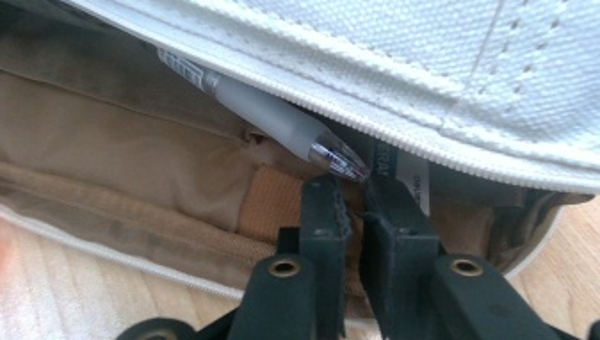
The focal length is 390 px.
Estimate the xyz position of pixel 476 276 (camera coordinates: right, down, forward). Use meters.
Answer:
(0.030, 0.018, 0.064)

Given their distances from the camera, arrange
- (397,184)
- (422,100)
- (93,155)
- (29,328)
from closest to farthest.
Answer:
1. (422,100)
2. (397,184)
3. (29,328)
4. (93,155)

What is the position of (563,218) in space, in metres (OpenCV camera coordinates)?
(0.090, 0.016, 0.127)

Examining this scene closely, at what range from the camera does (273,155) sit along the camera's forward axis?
0.431ft

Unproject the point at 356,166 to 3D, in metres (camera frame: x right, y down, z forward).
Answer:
(0.015, -0.001, 0.101)

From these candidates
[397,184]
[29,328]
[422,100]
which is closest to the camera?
[422,100]

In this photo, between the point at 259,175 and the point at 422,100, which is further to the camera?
the point at 259,175

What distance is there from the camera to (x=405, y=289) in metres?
0.071

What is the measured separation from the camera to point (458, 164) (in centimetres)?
6.2

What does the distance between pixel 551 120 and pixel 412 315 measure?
42mm

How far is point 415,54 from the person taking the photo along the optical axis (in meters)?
0.061

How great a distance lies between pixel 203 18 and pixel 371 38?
0.105 ft

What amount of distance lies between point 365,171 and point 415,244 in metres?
0.036

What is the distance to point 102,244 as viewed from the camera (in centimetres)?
12.2

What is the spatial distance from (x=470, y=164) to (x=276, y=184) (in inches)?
2.70

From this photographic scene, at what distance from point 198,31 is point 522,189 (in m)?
0.103

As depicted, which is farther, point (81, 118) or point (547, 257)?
point (81, 118)

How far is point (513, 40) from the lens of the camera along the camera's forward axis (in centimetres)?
5.6

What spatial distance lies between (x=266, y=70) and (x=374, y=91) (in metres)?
0.021

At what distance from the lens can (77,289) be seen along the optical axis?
0.399ft

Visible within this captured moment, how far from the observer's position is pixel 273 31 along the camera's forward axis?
0.219 ft

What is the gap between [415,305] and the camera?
7.1 cm
